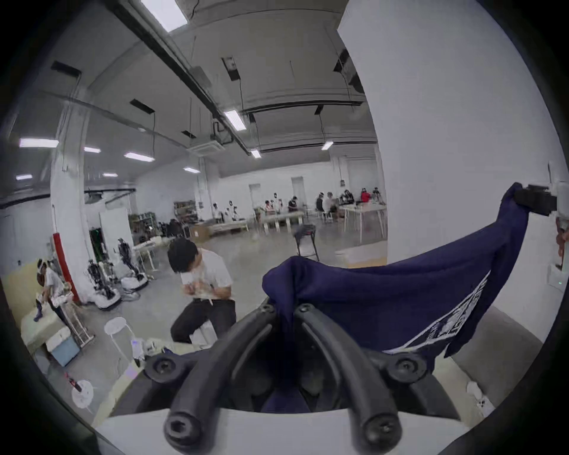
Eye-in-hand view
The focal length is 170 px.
Of the spot at pixel (372, 242) and the spot at pixel (246, 292), the shallower in depth is the spot at pixel (246, 292).
Along the camera's viewing axis, the spot at pixel (287, 182) is 7.23 m out.
A straight line from the spot at pixel (246, 292) to the spot at pixel (287, 182) would be 5.66 m long.
Between the spot at pixel (364, 144) and the spot at pixel (255, 276), the lens is nearest to the spot at pixel (255, 276).
In this image, the depth of the spot at pixel (341, 256) is roughly 3.21 m.
The spot at pixel (364, 144) lies at a distance from the spot at pixel (372, 242) of about 5.82 m.
